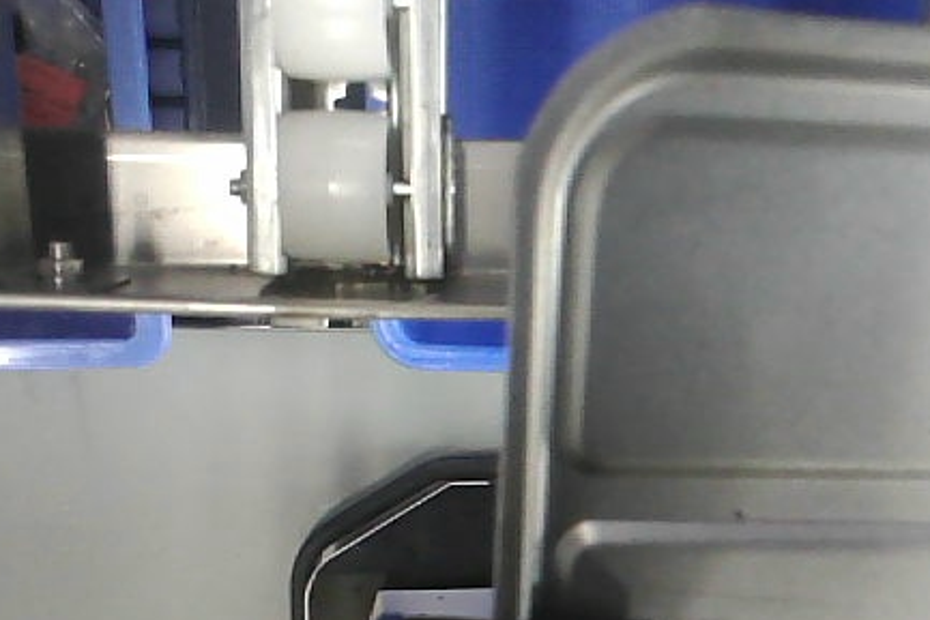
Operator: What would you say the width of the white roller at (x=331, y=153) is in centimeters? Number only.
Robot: 2.4
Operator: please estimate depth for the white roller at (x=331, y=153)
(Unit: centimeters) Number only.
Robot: 22.8
